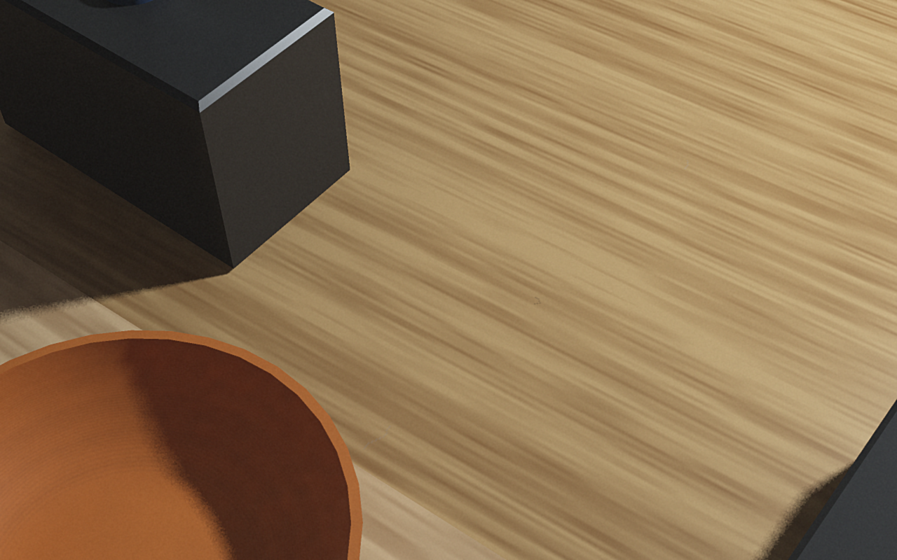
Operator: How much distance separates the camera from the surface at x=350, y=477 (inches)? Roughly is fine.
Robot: 13 inches
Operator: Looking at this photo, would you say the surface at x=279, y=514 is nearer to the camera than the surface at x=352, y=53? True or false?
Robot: True
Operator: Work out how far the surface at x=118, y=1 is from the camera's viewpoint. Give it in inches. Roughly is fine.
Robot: 16 inches
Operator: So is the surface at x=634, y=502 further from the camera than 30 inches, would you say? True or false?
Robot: False
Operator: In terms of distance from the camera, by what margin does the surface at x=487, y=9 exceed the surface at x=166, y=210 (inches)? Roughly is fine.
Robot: 3 inches
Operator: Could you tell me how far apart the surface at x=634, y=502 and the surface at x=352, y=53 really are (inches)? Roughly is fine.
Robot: 9 inches
